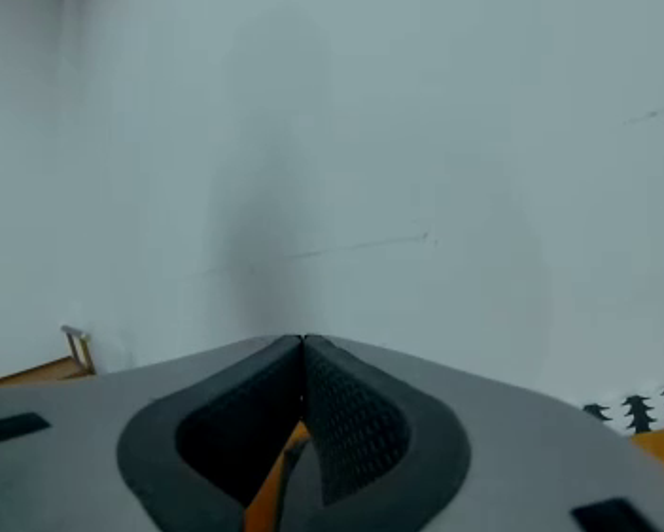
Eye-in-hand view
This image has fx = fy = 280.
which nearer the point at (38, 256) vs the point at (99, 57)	point at (99, 57)
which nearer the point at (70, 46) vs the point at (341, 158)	point at (341, 158)
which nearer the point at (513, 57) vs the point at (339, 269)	point at (513, 57)
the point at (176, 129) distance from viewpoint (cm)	58.8
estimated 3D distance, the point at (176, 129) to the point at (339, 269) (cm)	52.8
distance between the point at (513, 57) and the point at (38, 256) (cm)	163.6
